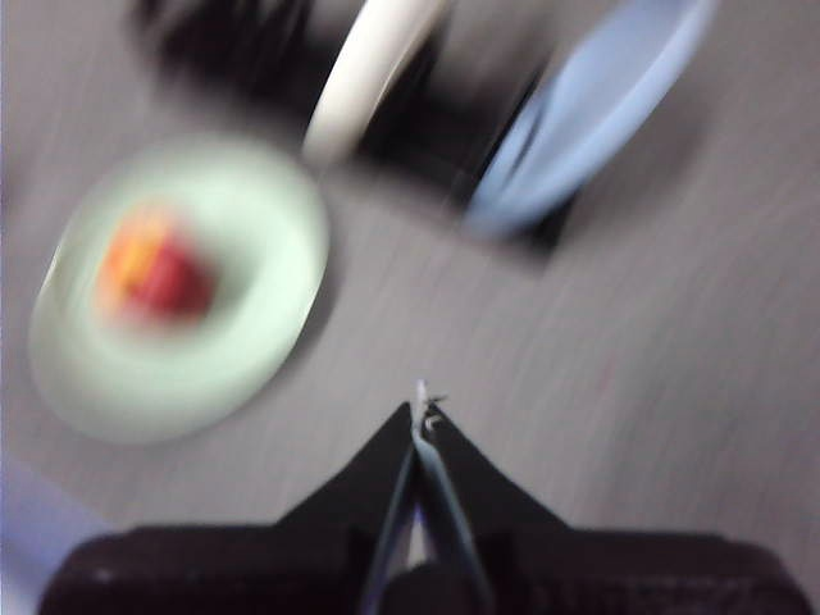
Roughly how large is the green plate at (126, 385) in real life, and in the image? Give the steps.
Real size ≈ 27.2 cm
Opposite edges: (113, 441), (243, 139)
Size in pixels = √((243 - 113)² + (441 - 139)²) = 329 px
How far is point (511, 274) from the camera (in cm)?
45.9
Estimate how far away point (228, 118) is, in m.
0.52
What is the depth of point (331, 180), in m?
0.50
